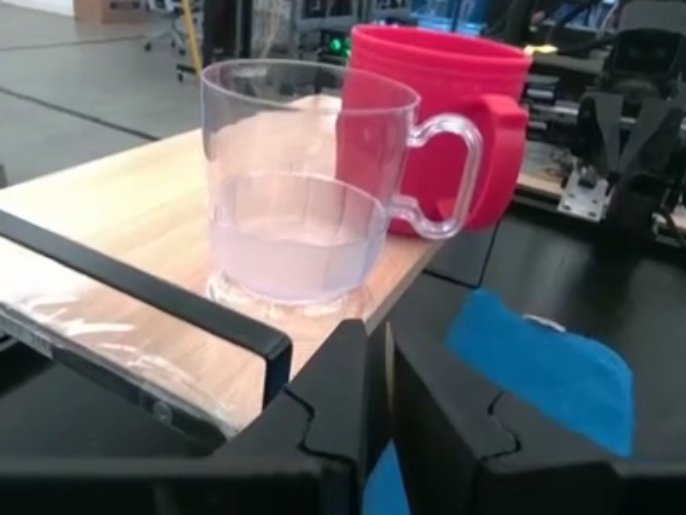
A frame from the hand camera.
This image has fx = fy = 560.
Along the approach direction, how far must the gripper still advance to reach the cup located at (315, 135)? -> 6.8 cm.
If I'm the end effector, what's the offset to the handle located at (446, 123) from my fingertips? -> Right 3.0 cm, then up 3.2 cm, then forward 9.4 cm.
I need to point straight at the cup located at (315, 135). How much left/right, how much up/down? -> Left 1.3 cm, then up 3.1 cm.
